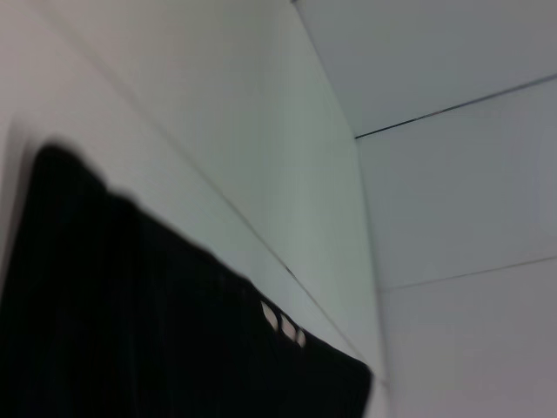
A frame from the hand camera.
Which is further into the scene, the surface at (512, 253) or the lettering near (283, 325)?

the surface at (512, 253)

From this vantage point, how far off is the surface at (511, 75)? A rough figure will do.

101 cm

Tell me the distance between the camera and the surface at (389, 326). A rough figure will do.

93 cm

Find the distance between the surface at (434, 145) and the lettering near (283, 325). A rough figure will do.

70 cm

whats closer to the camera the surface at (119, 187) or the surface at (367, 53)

the surface at (119, 187)

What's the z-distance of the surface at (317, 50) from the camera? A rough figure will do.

97 cm

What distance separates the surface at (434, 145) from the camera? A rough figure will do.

107 cm

